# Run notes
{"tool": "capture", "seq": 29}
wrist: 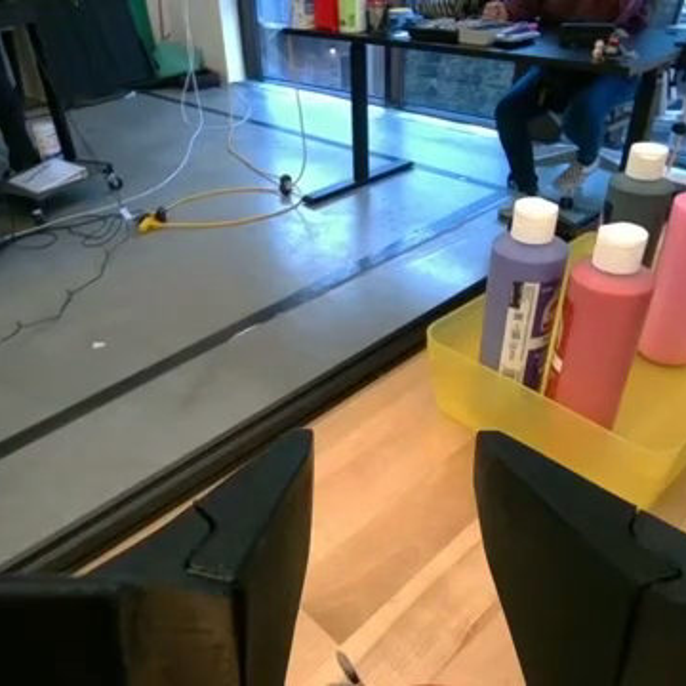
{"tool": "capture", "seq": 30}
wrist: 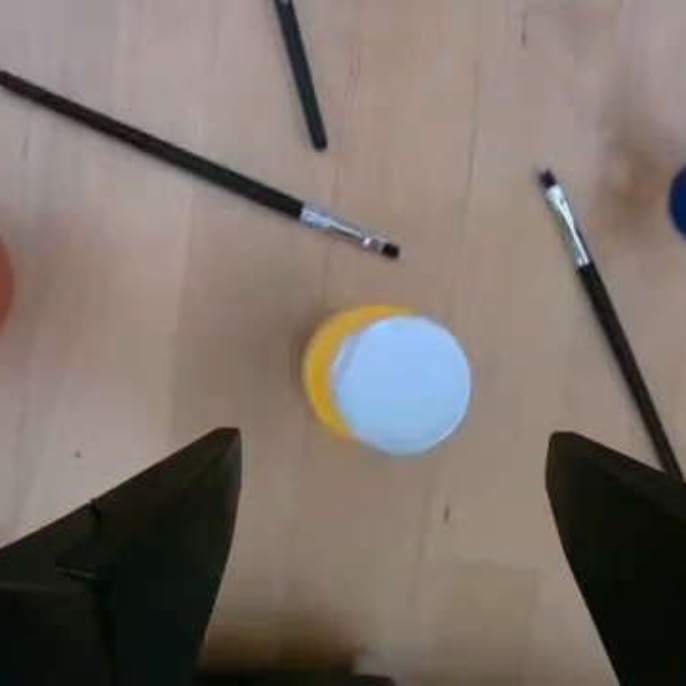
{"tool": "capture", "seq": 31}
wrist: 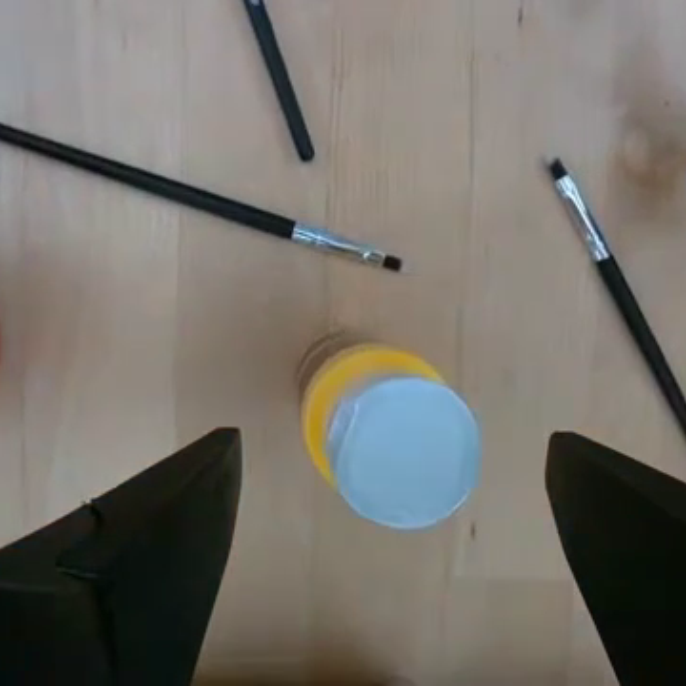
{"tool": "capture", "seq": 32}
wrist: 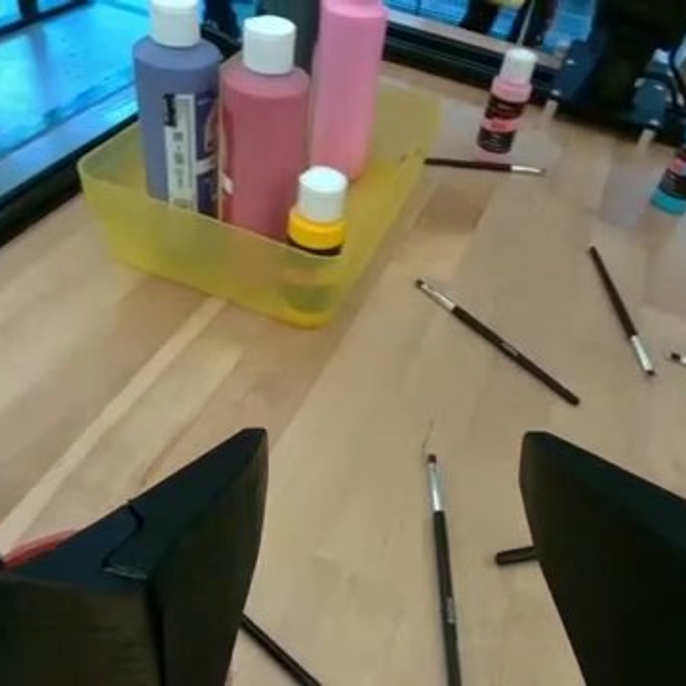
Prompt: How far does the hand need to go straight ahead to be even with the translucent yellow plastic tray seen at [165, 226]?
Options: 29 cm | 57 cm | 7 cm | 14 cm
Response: 29 cm

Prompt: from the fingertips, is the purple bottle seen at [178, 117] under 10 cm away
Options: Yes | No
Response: No

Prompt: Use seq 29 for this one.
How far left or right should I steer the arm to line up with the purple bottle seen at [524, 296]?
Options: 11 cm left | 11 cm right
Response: 11 cm right

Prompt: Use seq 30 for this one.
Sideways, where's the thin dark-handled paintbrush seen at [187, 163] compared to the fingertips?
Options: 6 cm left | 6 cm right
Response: 6 cm left

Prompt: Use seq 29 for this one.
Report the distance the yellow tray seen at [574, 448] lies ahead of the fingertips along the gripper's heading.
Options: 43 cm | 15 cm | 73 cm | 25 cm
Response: 25 cm

